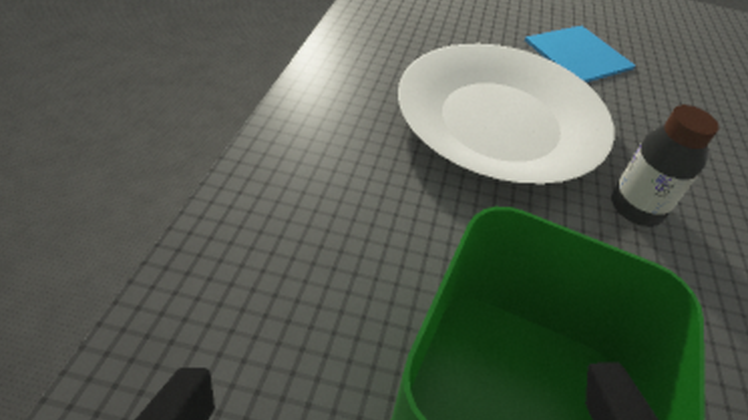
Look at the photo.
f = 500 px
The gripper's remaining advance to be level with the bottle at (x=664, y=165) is 21.5 centimeters.
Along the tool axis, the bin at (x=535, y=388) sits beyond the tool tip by 12.4 centimeters.
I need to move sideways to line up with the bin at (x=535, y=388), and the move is 6.5 centimeters to the right.
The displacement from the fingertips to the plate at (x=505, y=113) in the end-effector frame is 7.3 centimeters to the right, 2.8 centimeters up and 32.9 centimeters forward.
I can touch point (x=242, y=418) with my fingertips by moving 8.5 centimeters to the left, 9.1 centimeters down and 9.6 centimeters forward.
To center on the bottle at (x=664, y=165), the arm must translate right.
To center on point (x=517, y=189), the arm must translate right.
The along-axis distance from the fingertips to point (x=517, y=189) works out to 25.6 centimeters.
